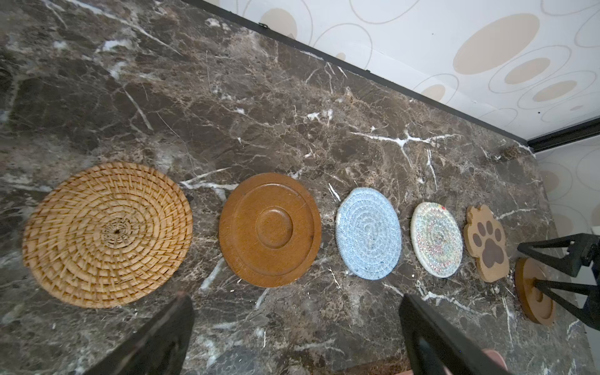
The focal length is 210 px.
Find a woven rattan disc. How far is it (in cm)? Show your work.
Pixel: (107, 240)
Endpoints: (66, 180), (151, 291)
Size in pixels = √((151 − 66)² + (291 − 180)²) = 140 px
True size ≈ 10.5 cm
Distance from the camera = focal length × true size / size in pixels = 210 × 10.5 / 140 = 15.8 cm
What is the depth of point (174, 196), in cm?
19.2
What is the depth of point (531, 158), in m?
0.539
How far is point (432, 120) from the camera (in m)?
0.397
